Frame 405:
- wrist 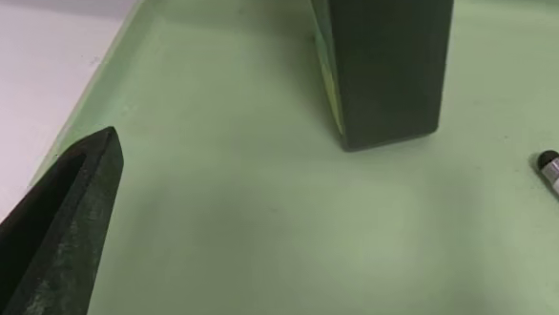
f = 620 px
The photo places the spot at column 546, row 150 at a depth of 20.6 cm.
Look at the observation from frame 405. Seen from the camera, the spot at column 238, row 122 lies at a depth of 23.6 cm.
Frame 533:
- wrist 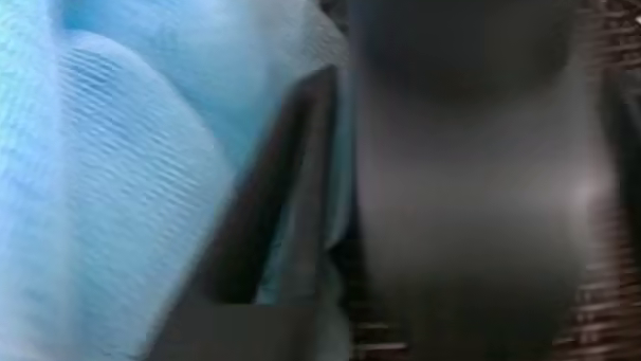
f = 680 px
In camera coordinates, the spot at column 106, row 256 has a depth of 11.0 cm.
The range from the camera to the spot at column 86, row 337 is 11.4 cm.
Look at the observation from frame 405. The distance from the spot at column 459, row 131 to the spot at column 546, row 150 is 3.0 cm.
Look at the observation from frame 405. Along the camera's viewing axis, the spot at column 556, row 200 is 20.2 cm out.
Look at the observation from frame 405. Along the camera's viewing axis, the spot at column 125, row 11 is 27.7 cm out.
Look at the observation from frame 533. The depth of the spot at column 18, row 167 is 10.0 cm.
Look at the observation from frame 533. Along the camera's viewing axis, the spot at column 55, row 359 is 11.2 cm out.
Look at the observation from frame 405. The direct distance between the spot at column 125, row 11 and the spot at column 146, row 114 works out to 6.1 cm.
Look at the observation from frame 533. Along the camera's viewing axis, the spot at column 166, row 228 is 11.4 cm out.
